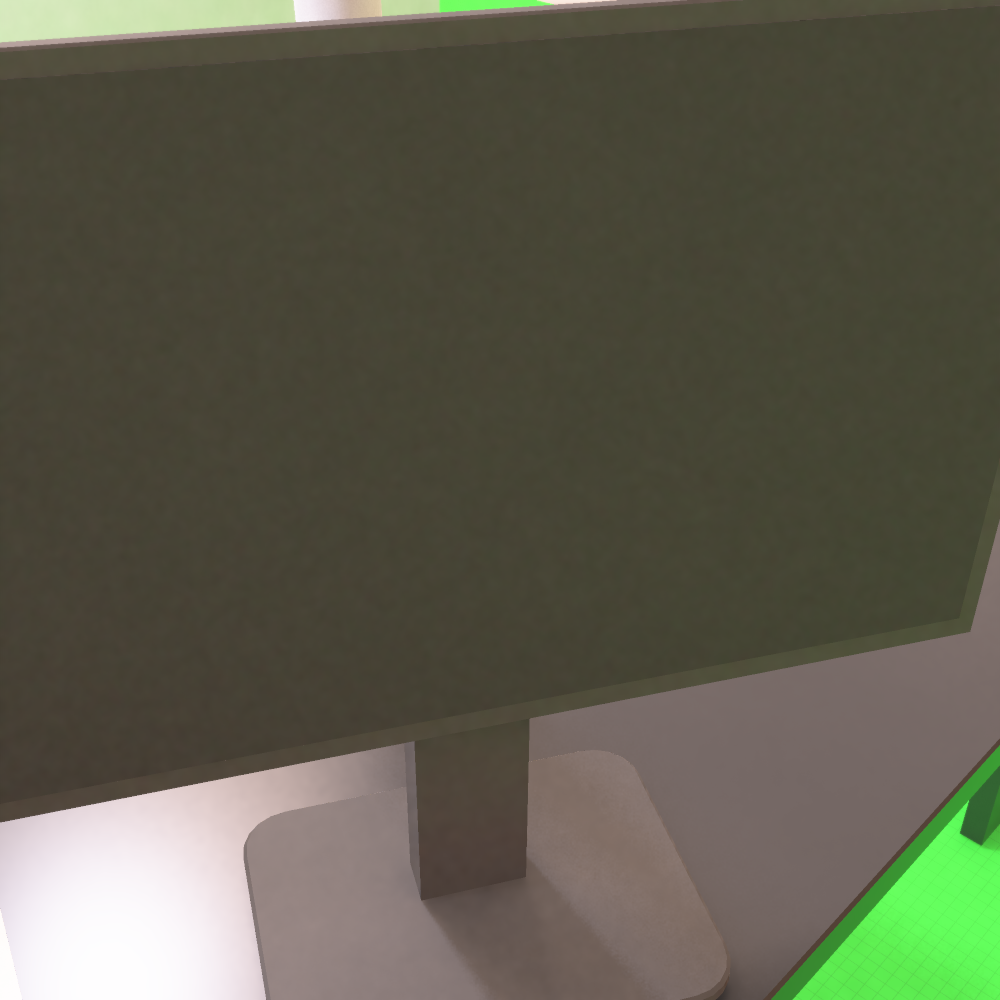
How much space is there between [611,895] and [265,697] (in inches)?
8.90

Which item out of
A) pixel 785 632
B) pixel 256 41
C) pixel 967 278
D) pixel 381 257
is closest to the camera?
pixel 256 41

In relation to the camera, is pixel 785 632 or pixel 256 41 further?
pixel 785 632

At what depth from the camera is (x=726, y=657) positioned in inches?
24.42

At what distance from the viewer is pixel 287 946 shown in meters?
0.647

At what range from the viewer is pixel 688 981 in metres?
0.631

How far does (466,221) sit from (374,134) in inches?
1.80

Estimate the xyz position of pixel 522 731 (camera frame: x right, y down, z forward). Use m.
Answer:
(0.011, 0.108, 0.624)

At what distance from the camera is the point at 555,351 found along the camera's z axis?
0.503m

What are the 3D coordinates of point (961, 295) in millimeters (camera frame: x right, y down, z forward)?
(188, -83, 542)

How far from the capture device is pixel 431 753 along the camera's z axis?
2.018ft

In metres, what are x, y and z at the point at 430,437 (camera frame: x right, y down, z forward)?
(-0.026, -0.024, 0.509)

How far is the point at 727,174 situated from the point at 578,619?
20.2cm

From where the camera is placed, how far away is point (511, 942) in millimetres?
649

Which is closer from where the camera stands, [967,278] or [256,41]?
[256,41]

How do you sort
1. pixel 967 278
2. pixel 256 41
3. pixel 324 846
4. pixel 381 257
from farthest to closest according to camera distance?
pixel 324 846 → pixel 967 278 → pixel 381 257 → pixel 256 41

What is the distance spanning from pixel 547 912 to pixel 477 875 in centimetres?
3.9

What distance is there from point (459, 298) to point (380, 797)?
0.345 metres

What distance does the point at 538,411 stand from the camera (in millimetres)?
516

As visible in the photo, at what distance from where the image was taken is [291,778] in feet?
2.467

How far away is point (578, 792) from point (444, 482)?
0.903 feet

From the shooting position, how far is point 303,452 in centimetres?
49.7

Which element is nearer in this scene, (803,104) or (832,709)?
(803,104)
